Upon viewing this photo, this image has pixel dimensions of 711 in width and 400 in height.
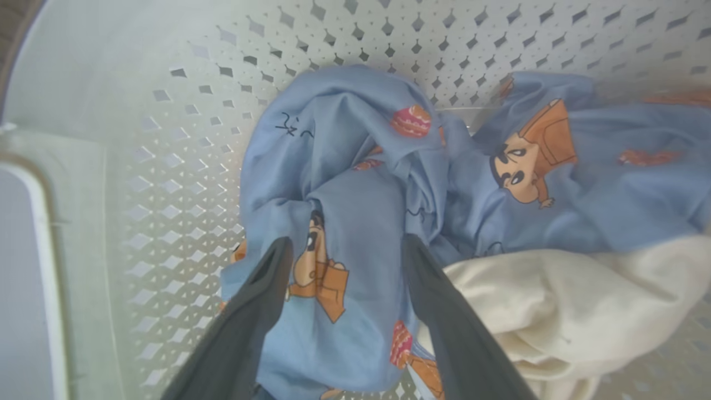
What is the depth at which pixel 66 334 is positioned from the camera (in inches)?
9.10

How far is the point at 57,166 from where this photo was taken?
8.99 inches

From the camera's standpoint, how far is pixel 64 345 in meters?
0.232

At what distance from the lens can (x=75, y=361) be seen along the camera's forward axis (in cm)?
23.1

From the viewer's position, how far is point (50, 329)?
229mm
